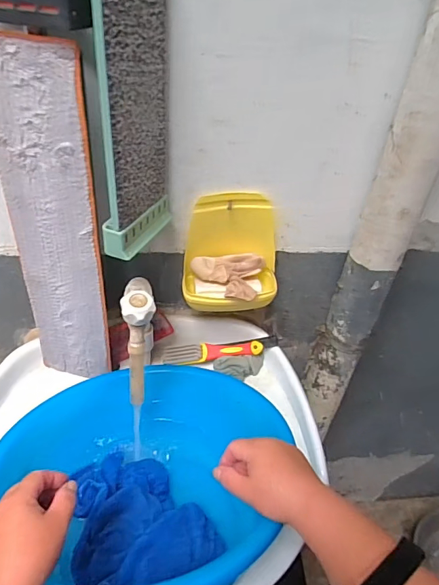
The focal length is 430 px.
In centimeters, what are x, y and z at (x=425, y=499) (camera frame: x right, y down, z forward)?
(61.6, 61.8, 132.7)

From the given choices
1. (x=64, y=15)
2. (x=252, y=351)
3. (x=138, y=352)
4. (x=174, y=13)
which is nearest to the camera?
(x=64, y=15)

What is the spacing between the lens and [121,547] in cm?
51.8

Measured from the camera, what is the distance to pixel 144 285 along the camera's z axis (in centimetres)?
60.6

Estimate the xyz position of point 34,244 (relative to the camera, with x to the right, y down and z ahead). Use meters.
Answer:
(-0.243, -0.064, 0.553)

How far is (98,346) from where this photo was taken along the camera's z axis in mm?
648

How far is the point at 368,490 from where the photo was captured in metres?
1.260

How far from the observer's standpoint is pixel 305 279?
0.737m

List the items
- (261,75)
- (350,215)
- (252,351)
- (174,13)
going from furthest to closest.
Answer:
(252,351)
(350,215)
(261,75)
(174,13)

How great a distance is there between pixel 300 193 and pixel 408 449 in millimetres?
871

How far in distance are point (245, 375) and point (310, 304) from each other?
7.20 inches

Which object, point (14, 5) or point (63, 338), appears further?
point (63, 338)

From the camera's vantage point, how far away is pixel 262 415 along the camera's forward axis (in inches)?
23.85

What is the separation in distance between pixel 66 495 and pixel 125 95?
398 mm

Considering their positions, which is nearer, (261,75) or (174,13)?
(174,13)

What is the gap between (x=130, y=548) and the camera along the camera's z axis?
0.511 meters

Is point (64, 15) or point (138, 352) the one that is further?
point (138, 352)

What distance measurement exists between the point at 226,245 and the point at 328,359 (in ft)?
0.919

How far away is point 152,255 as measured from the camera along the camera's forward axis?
66.9 cm

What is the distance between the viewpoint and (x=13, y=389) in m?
0.679

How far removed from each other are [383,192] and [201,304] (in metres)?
0.295

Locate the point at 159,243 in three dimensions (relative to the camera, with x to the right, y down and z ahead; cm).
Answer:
(-9.3, -7.6, 65.7)

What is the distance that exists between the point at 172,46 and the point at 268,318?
0.470 meters
